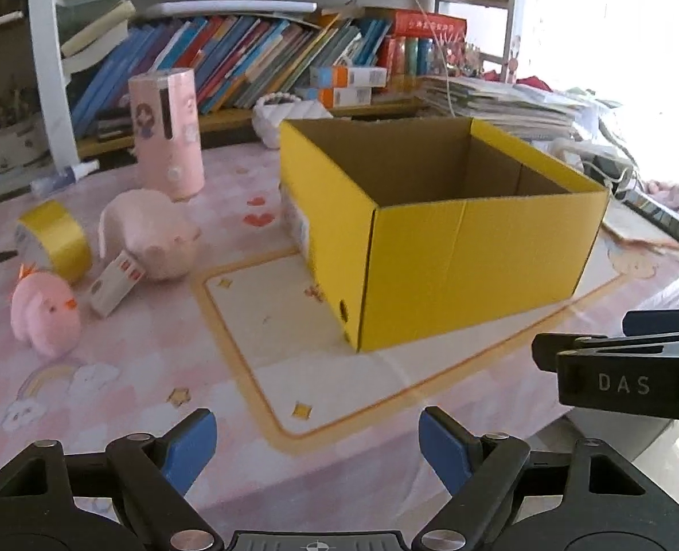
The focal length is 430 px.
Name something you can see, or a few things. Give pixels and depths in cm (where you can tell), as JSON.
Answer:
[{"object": "yellow tape roll", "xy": [53, 241], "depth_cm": 31.0}, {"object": "yellow cardboard box", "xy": [478, 255], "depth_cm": 29.4}, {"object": "round pink plush", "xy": [149, 233], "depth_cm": 33.6}, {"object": "small white-and-red carton", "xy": [116, 283], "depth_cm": 32.4}, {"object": "pink chick toy", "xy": [42, 313], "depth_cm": 26.5}, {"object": "white quilted purse", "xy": [289, 115]}]

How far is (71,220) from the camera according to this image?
32.8 cm

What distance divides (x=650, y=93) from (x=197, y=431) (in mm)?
2555

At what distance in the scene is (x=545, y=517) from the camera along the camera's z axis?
59 millimetres

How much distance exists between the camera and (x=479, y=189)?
0.50m

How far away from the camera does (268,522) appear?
23.2 centimetres

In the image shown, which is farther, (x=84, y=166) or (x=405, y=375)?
(x=84, y=166)

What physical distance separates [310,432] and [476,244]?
167mm

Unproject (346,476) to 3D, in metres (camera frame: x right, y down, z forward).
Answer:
(0.005, 0.126, 0.248)

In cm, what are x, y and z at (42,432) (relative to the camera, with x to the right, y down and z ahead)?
(-20.1, 10.3, 22.5)

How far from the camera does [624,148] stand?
1289 mm

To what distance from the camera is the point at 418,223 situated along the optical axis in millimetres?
258

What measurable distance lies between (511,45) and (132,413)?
1012mm

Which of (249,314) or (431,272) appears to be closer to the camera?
(431,272)

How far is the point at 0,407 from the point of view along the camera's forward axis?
23.5 cm

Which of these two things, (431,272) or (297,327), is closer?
(431,272)

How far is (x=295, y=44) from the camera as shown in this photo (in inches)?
28.90

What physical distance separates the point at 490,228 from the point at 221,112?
2.036ft
